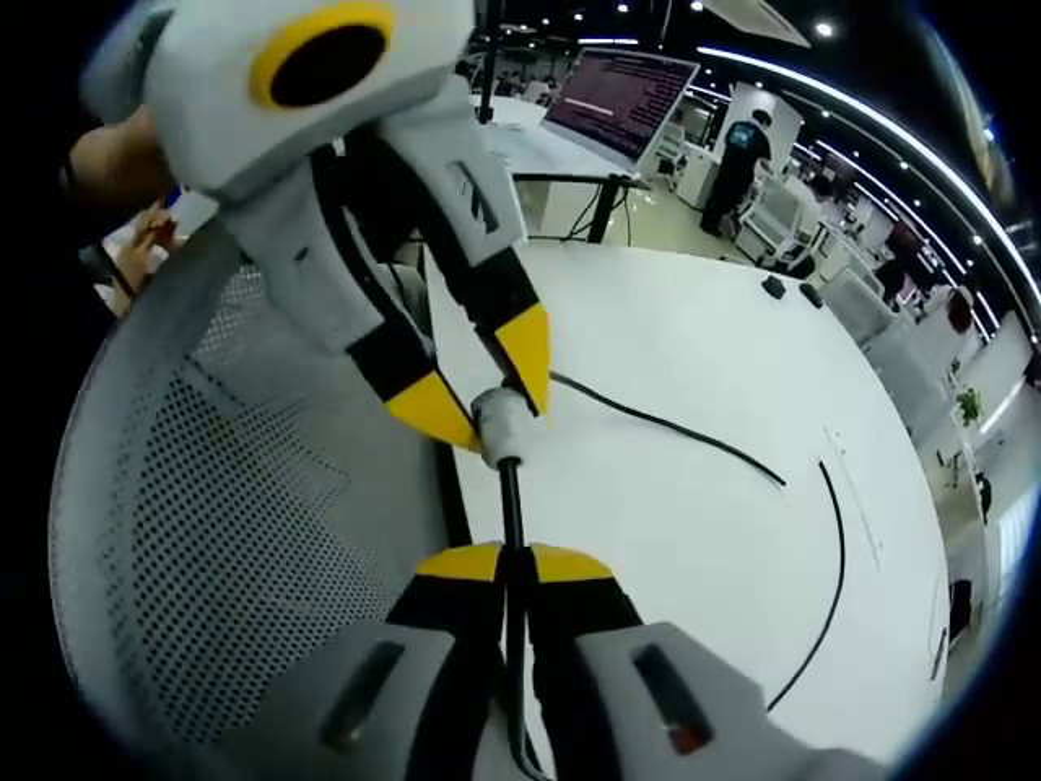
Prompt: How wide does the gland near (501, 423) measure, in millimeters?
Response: 21 mm

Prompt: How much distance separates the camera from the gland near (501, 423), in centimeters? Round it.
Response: 12 cm

